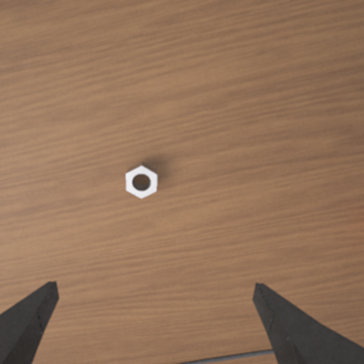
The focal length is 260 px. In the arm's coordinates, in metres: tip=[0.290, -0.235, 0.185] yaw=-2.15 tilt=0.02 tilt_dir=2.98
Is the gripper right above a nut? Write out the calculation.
Nut: pixel (140, 188)
Spot straight below the gripper: (155, 191)
Offset right in the picture: about -0.013 m
Offset up in the picture: about 0.000 m
Picture right, in the arm's axes = (cos(yaw), sin(yaw)) = (cos(-2.15), sin(-2.15)) = (-0.547, -0.837)
Picture up, in the arm's axes = (-sin(yaw), cos(yaw)) = (0.837, -0.547)
Move = offset right * picture right + offset up * picture up = -0.013 * (-0.547, -0.837) + 0.000 * (0.837, -0.547) = (0.007, 0.011) m
Goal = tip + move = (0.290, -0.235) + (0.007, 0.011) = (0.297, -0.224) m
Distance to move = sqrt(0.007^2 + 0.011^2) = 0.013 m
Lined up (within 0.02 m)? 0.013 < 0.02, so yes
